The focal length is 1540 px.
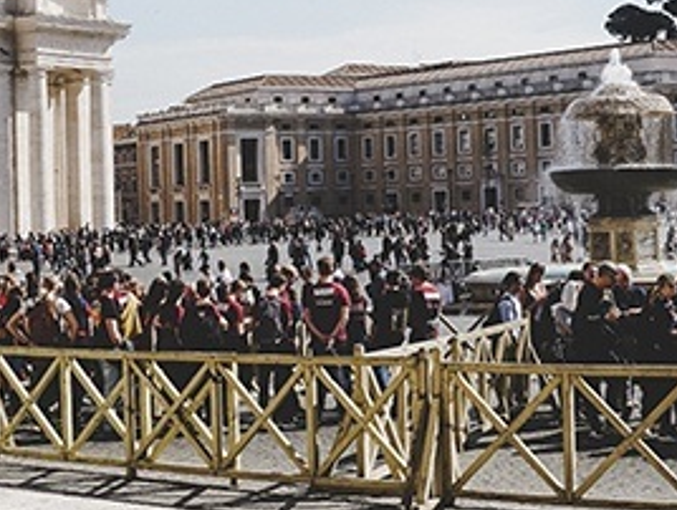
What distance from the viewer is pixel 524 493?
11607 mm

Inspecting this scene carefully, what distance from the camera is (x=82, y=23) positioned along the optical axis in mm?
69973

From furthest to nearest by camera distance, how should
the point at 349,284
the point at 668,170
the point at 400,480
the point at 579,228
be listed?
the point at 579,228, the point at 668,170, the point at 349,284, the point at 400,480

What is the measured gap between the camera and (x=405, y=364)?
11.3 meters

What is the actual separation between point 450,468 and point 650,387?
9.75ft

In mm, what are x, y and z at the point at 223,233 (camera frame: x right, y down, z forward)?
(-5228, -982, 70135)

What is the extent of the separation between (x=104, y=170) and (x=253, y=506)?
205 feet

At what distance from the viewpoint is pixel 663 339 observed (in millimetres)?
13879

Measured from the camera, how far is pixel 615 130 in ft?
92.6

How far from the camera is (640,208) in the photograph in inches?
1095

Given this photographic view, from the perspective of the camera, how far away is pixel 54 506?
39.1 feet

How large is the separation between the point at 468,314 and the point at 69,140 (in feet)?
155

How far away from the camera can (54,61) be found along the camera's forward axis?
69.2 metres

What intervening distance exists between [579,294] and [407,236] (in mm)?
48877

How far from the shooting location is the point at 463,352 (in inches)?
604

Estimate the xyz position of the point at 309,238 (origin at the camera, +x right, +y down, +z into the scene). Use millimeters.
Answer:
(-1271, -724, 67409)

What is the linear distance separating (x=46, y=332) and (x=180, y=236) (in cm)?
4604

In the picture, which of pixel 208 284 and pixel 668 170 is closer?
pixel 208 284

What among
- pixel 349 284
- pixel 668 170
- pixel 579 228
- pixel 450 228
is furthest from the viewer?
pixel 579 228

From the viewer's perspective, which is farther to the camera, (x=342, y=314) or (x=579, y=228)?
(x=579, y=228)

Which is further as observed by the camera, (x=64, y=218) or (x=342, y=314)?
(x=64, y=218)

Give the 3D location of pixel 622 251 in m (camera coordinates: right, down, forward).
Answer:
(4.95, -0.07, 27.02)

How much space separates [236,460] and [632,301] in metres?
4.55
